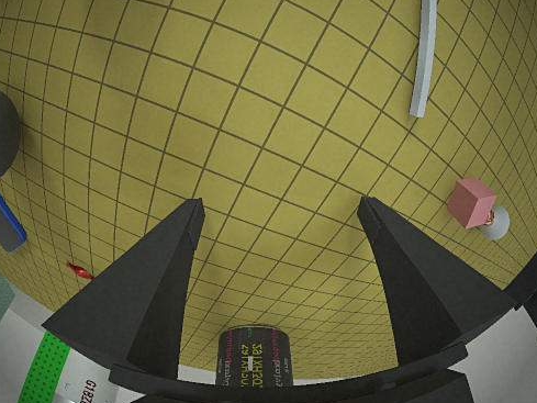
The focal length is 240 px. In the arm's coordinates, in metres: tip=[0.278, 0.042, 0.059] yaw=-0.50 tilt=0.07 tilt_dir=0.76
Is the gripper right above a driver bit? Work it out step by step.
Driver bit: at (424, 55)
Where the gripper would land: (282, 200)
Offset right in the image ≈ 0.060 m
Offset up in the image ≈ 0.075 m
Image right, in the arm's axes = (cos(yaw), sin(yaw)) = (cos(-0.50), sin(-0.50)) = (0.878, -0.479)
Image up, in the arm's axes = (-sin(yaw), cos(yaw)) = (0.479, 0.878)
Move = offset right × image right + offset up × image up = 0.060 × (0.878, -0.479) + 0.075 × (0.479, 0.878) = (0.089, 0.037) m
New position = tip + move = (0.278, 0.042) + (0.089, 0.037) = (0.367, 0.079) m
Length of the move = √(0.089² + 0.037²) = 0.096 m
Lined up (within 0.02 m)? 0.096 ≥ 0.02, so no
